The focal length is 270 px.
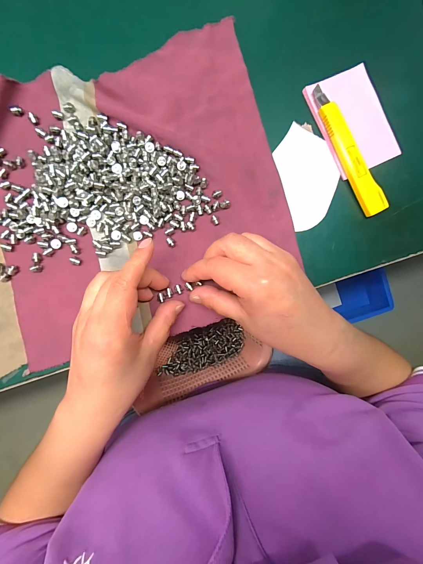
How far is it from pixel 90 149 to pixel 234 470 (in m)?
0.288

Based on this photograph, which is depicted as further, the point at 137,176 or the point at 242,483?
the point at 137,176

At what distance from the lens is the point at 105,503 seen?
0.671 feet

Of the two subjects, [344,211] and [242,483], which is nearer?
[242,483]

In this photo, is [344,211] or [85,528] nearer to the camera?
[85,528]

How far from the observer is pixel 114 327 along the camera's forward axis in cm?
18.8

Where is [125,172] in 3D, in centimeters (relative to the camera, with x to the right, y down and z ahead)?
(-7.6, -9.6, 23.8)

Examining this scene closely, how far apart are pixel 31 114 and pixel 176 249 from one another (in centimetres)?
17.2

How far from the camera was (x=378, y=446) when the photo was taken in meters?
0.199

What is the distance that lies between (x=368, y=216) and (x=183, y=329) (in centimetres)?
21.0

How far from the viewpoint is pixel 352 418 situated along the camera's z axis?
0.224 m

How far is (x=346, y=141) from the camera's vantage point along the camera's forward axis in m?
0.253

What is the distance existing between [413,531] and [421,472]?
34 mm

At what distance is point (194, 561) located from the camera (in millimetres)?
168

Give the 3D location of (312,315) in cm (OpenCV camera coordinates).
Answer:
(7.8, 2.6, 20.8)

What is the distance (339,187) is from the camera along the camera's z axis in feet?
0.869

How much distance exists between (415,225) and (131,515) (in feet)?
1.164

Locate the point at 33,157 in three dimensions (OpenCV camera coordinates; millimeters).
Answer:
(-157, -110, 238)

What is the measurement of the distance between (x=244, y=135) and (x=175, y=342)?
316 mm

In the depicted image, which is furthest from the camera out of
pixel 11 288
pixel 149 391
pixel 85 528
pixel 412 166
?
pixel 149 391

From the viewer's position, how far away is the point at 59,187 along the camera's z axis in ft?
0.758

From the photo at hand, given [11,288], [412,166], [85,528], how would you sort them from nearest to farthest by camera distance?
[85,528], [11,288], [412,166]

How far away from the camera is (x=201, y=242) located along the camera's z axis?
0.255m
